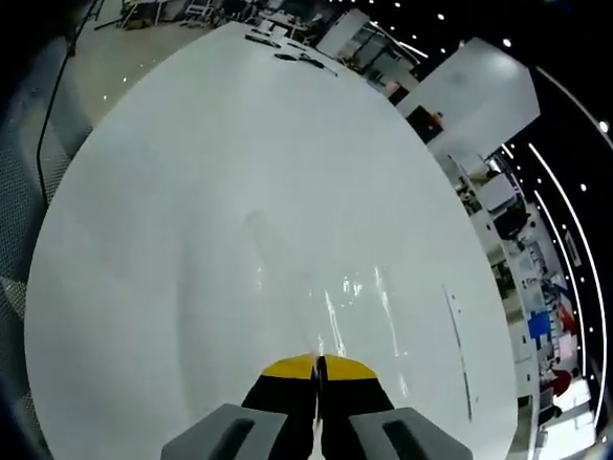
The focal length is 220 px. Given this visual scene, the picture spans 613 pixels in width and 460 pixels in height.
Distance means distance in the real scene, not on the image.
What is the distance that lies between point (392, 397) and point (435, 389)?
102 mm

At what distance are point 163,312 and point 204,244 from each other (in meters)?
0.067

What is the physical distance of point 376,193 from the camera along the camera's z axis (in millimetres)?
375

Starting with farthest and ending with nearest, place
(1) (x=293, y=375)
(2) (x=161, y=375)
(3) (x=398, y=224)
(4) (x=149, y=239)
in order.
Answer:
(3) (x=398, y=224), (4) (x=149, y=239), (2) (x=161, y=375), (1) (x=293, y=375)

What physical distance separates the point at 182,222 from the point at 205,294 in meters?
0.066

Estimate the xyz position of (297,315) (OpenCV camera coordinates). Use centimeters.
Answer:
(-0.9, 7.4, 18.2)

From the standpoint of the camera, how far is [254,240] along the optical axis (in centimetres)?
20.0

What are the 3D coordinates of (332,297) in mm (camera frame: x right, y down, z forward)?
(26, 67, 212)

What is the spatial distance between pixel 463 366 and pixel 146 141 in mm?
588

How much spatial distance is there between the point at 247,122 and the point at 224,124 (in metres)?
0.040

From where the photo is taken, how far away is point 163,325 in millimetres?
122

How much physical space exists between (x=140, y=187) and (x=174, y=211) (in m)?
0.046

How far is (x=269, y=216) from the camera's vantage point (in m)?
0.225

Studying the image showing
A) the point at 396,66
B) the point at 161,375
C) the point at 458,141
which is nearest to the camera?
the point at 161,375

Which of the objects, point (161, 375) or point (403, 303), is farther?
point (403, 303)

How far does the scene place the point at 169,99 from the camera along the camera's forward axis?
0.774ft

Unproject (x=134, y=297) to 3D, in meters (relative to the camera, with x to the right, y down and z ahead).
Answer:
(-0.126, 0.045, 0.119)

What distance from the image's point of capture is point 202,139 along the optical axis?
230 millimetres

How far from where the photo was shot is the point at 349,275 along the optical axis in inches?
9.44

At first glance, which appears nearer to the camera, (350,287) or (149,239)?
(149,239)

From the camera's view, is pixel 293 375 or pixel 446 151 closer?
pixel 293 375

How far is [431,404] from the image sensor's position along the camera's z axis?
193mm

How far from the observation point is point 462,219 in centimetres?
69.6
